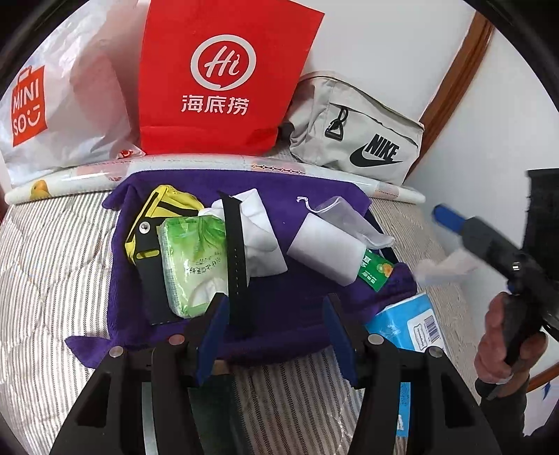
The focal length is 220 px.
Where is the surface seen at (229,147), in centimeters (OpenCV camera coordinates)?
(-7.5, -15.4, 31.6)

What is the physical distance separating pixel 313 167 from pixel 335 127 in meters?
0.09

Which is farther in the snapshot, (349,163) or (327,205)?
(349,163)

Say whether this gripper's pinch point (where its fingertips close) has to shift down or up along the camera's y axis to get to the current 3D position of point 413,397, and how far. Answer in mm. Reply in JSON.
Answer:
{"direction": "down", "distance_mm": 26}

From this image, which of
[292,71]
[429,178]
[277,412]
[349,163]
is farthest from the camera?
[429,178]

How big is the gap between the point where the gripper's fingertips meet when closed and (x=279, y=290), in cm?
8.6

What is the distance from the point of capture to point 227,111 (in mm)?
262

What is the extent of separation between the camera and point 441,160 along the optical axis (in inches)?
18.93

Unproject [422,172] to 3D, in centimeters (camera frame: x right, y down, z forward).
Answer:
(48.2, -23.5, 55.9)

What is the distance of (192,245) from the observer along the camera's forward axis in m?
0.15

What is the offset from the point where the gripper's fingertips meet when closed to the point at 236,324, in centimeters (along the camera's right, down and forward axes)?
(-3.3, 3.3, 3.8)

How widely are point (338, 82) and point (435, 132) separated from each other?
444 millimetres

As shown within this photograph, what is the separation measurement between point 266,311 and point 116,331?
0.444 feet

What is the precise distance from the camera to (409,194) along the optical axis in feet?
1.43

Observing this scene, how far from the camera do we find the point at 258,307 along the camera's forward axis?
7.78 inches

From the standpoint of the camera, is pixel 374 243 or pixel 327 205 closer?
pixel 374 243

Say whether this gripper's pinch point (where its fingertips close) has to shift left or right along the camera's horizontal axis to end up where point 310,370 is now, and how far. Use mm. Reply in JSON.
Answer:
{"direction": "right", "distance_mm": 34}

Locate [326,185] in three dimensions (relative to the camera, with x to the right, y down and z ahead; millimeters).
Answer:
(77, -88, 315)

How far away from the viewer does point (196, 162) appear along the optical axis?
244 millimetres

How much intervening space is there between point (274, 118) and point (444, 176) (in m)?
0.55

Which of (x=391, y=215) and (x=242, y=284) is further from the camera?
(x=391, y=215)

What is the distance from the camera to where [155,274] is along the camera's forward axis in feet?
0.51

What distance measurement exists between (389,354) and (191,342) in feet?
0.25

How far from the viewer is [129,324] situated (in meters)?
0.13

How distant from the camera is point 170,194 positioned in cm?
21.6

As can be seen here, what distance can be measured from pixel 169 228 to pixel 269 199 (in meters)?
0.17

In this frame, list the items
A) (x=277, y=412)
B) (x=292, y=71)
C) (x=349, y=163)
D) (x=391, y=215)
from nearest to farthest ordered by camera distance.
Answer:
(x=277, y=412) → (x=292, y=71) → (x=349, y=163) → (x=391, y=215)
